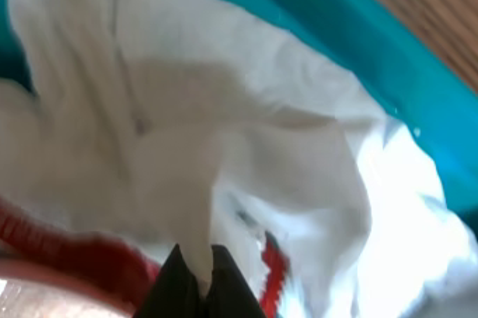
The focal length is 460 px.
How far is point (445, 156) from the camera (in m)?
0.16
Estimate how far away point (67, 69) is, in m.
0.12
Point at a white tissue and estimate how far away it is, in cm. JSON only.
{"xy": [286, 160], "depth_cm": 12.5}
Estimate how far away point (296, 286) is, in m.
0.14
